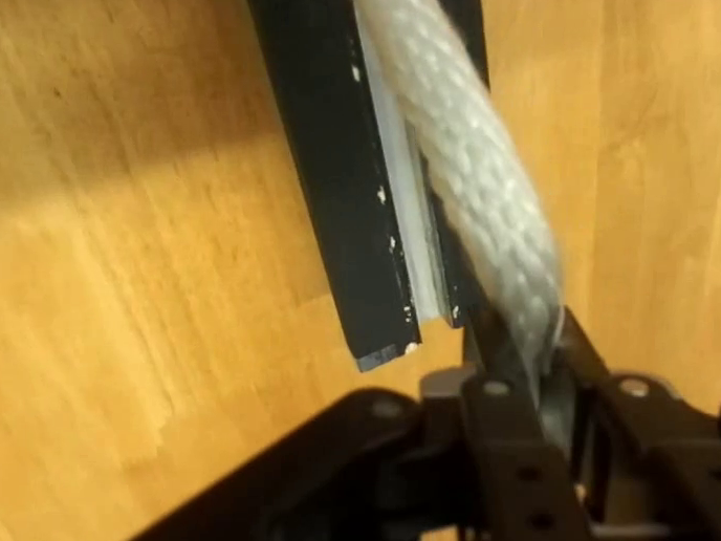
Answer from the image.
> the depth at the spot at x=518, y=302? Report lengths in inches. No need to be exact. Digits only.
6
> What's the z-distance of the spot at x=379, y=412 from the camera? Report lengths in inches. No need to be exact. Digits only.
5
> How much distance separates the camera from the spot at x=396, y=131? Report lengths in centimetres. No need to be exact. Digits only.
24
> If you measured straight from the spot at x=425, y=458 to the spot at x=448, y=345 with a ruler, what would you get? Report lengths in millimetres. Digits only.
274
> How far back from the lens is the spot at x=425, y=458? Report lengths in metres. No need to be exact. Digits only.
0.12
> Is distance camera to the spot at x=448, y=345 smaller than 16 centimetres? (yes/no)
no
